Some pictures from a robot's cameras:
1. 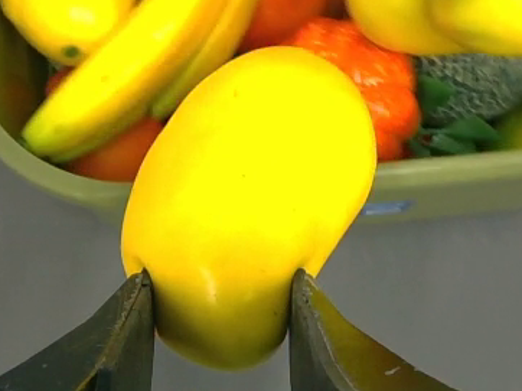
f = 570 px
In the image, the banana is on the left.
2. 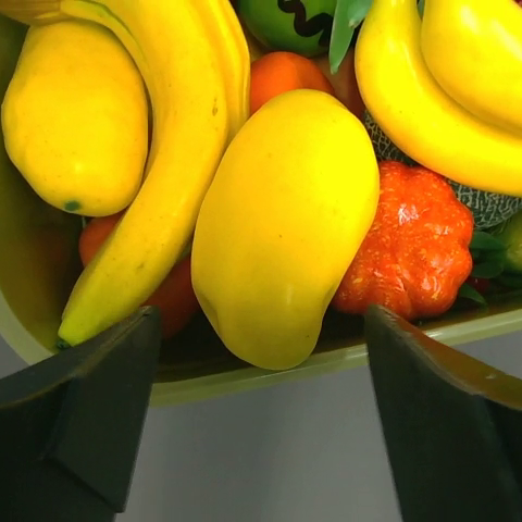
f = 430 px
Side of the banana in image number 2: left.
